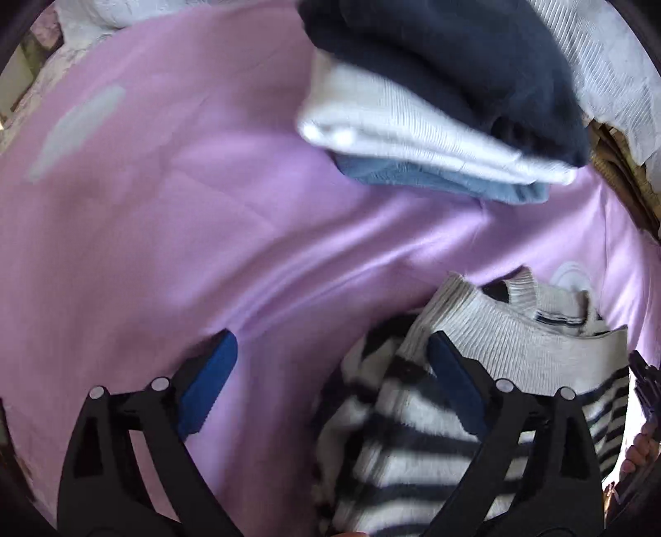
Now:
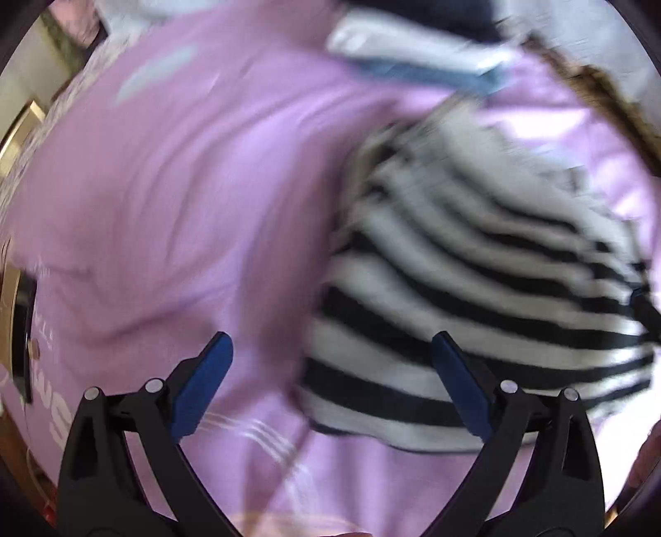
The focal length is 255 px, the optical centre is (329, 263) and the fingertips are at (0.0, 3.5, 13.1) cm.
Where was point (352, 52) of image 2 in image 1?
[337, 145]
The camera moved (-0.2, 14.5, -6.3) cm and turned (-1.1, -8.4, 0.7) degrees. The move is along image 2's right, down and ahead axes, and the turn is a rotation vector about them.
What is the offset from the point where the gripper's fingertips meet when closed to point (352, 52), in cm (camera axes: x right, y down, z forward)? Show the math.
In image 1: (337, 145)
Lens distortion: too large to triangulate
Depth by eye ~ 17.9 cm
Right of the camera ~ 2.1 cm
Down from the camera ~ -20.1 cm
Offset = (right, down, depth) - fingertips = (2.1, -20.1, 17.9) - (0.0, 3.5, 13.1) = (2.1, -23.6, 4.8) cm
Would the fingertips close on that exact spot? no
